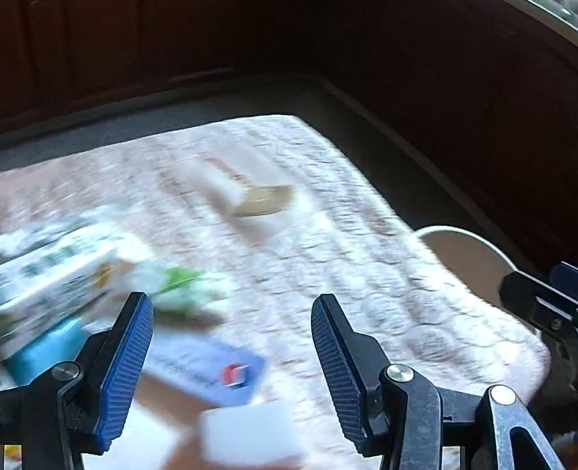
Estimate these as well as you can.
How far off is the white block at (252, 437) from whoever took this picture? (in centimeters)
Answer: Around 18.9 cm.
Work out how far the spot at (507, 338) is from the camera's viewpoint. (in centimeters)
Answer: Around 26.6 cm.
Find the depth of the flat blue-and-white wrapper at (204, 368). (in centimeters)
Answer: Around 22.8 cm.
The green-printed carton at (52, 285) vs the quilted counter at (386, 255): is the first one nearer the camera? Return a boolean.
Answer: True
